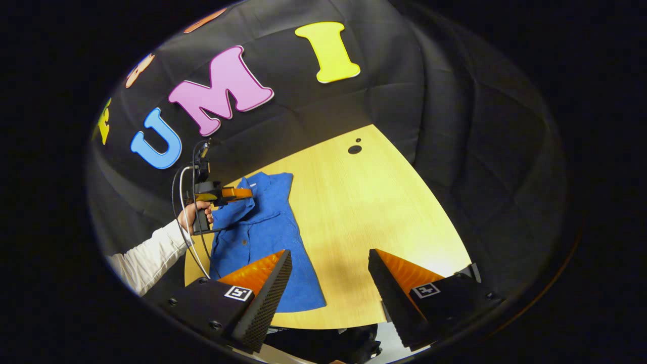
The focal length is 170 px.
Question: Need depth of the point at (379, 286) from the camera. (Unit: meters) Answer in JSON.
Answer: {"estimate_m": 0.101}

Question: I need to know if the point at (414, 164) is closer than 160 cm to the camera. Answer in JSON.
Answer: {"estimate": true}

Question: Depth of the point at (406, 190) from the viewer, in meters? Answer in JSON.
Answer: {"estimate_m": 0.416}

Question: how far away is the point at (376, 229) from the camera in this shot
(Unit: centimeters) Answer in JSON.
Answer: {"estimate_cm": 37.8}

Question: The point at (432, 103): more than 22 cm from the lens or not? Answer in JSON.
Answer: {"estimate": true}

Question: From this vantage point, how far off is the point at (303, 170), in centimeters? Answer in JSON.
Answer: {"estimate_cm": 64.3}

